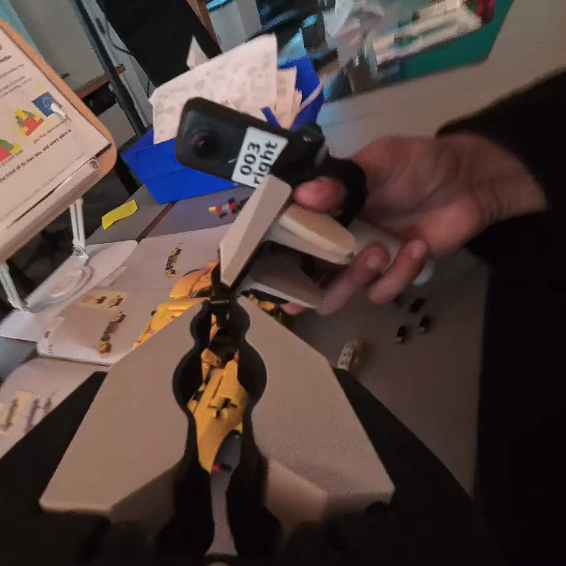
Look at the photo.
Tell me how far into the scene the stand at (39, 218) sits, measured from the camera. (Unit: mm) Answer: 400 mm
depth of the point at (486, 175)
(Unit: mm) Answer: 264 mm
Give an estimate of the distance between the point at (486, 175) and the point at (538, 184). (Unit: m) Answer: 0.034 m
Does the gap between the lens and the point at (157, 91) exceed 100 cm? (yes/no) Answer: no
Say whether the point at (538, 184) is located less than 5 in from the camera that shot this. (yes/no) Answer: no
